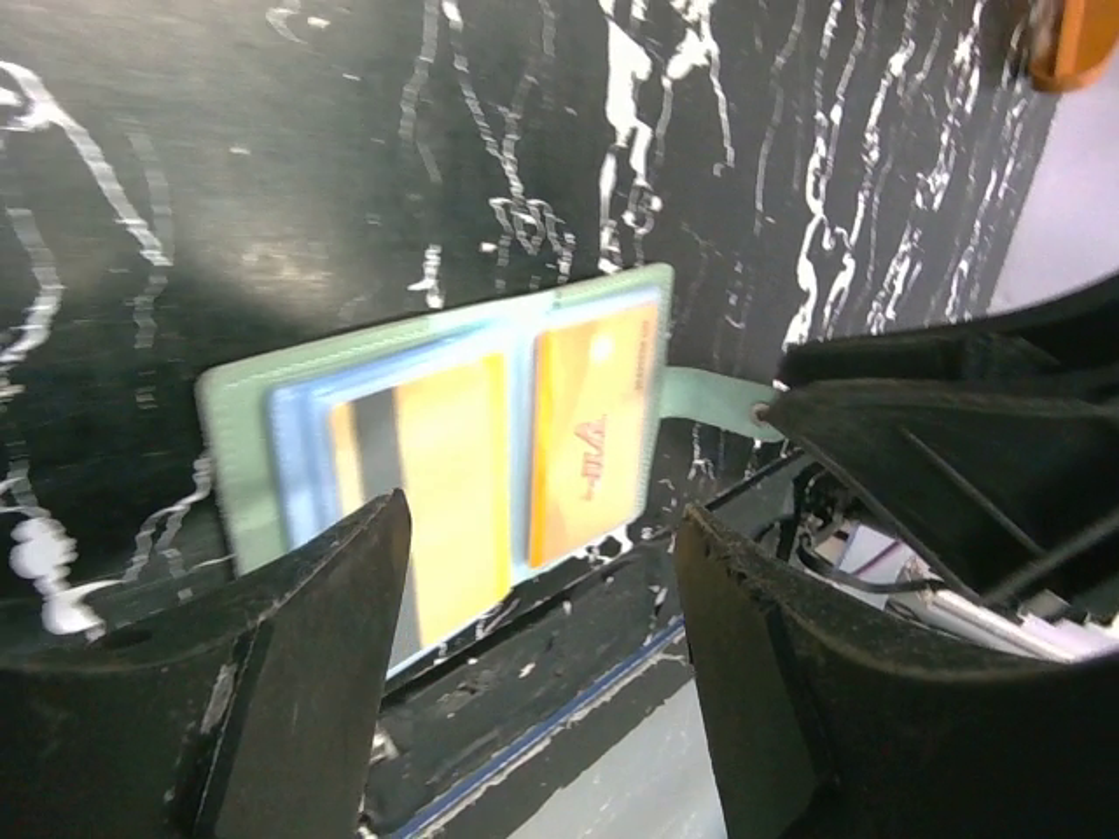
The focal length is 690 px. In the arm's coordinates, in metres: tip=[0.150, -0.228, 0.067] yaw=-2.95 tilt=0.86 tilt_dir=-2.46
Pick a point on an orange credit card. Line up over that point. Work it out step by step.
Orange credit card: pixel (591, 362)
Where the gripper would land: (414, 438)
Error right in the image ≈ 0.066 m
Error up in the image ≈ 0.001 m
Image right, in the arm's axes = (cos(yaw), sin(yaw)) = (cos(-2.95), sin(-2.95)) = (-0.982, -0.190)
Image up, in the arm's axes = (-sin(yaw), cos(yaw)) = (0.190, -0.982)
Move = error right × image right + error up × image up = 0.066 × (-0.982, -0.190) + 0.001 × (0.190, -0.982) = (-0.065, -0.014) m
Target = tip + move = (0.150, -0.228) + (-0.065, -0.014) = (0.085, -0.242) m
Length of the move = √((-0.065)² + (-0.014)²) = 0.066 m
Lined up to begin with (within 0.02 m)? 0.066 ≥ 0.02, so no
